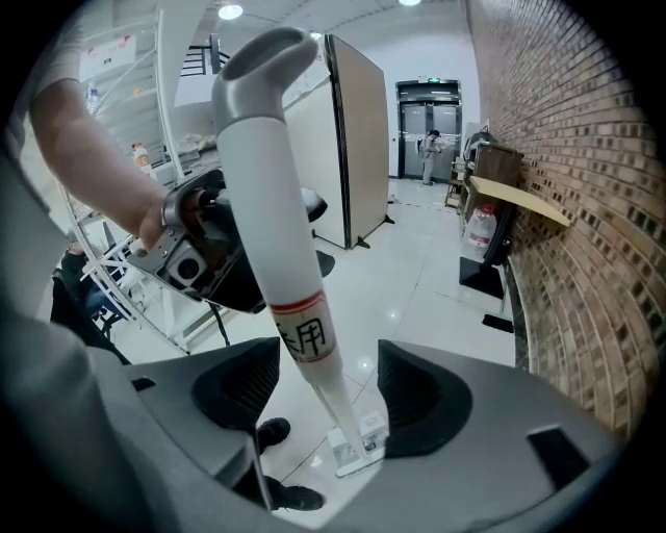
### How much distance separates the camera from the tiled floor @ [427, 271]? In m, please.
about 1.14 metres

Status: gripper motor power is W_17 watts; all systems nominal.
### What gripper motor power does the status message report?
W_17 watts

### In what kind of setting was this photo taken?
It was taken in an indoor space with a glossy, light-coloured floor.

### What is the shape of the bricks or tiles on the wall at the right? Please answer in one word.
Rectangular

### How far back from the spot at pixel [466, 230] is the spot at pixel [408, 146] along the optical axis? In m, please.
about 2.70 metres

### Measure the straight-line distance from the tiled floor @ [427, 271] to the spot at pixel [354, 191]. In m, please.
about 0.88 metres

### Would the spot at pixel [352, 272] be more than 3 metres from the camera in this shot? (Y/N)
N

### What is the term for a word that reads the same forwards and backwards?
A palindrome

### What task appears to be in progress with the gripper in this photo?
Handling a white, tube-shaped object

